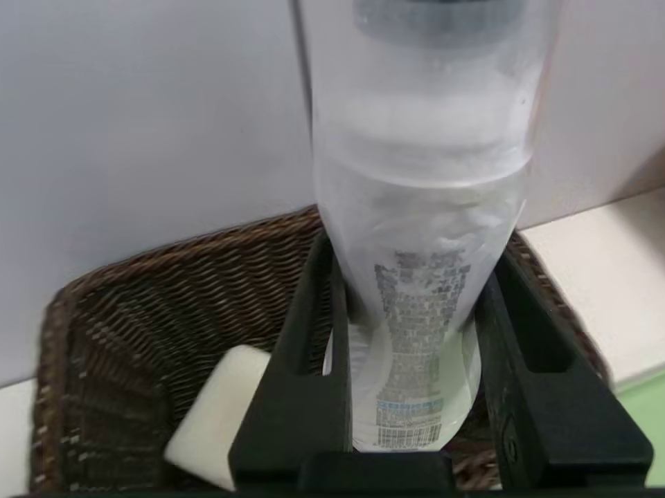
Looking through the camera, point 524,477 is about 9 centimeters away.
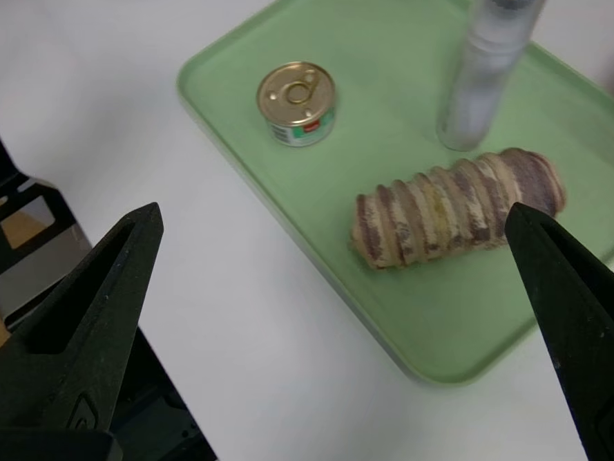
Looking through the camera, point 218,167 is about 40 centimeters away.
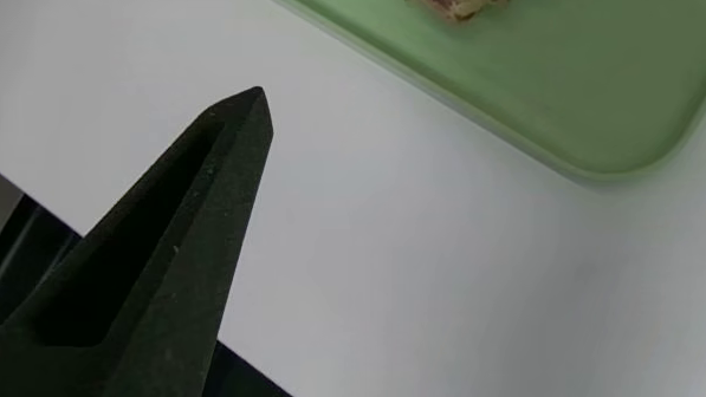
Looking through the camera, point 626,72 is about 29 centimeters away.
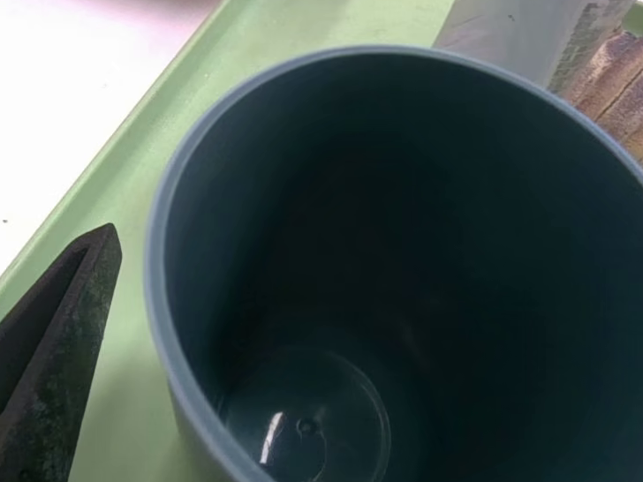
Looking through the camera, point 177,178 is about 7 centimeters away.
